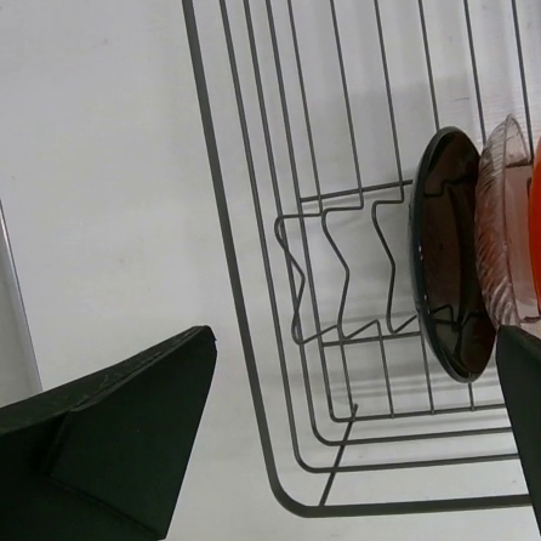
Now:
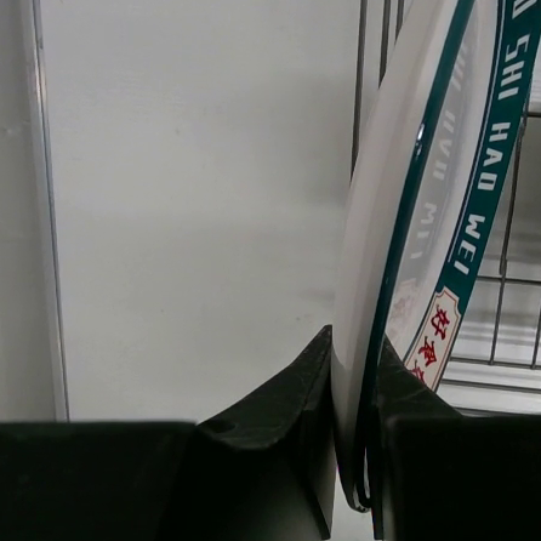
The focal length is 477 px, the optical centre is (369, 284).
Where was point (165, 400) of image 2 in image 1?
hidden
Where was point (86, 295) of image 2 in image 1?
hidden
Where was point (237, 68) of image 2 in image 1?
[161, 198]
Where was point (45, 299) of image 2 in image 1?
hidden
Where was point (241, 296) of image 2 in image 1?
hidden
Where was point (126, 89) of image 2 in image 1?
[76, 235]
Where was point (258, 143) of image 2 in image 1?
[191, 256]
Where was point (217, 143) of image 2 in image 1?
[157, 264]
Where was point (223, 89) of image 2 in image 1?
[153, 217]
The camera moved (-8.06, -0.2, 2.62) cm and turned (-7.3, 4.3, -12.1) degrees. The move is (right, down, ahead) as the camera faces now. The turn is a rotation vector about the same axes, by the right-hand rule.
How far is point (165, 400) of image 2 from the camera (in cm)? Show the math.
Match in image 1: hidden, so can't triangulate
Depth ≈ 39.3 cm
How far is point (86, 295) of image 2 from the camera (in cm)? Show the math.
Match in image 1: hidden, so can't triangulate
Depth ≈ 38.0 cm
